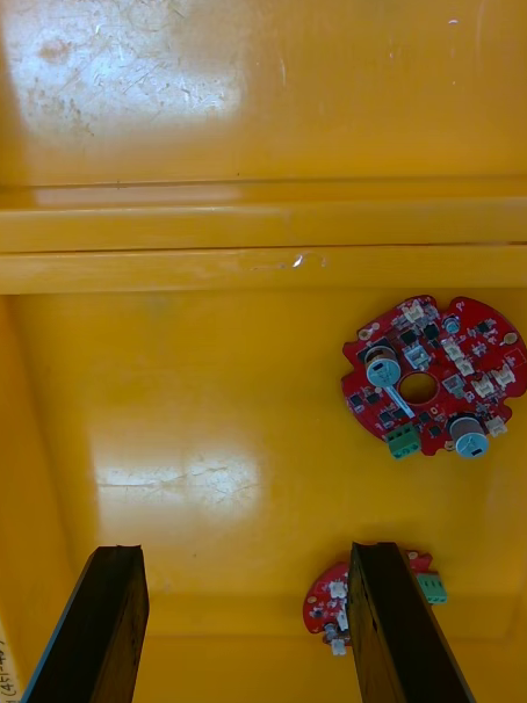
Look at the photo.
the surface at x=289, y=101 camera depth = 19.9 centimeters
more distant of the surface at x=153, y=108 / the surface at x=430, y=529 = The surface at x=430, y=529
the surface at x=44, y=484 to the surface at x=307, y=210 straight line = 22.6 centimeters
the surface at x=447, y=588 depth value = 30.6 centimeters
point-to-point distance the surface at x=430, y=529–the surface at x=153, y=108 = 28.2 centimeters
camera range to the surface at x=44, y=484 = 27.0 centimeters
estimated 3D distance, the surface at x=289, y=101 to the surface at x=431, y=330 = 12.6 centimeters
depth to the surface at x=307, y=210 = 15.4 centimeters
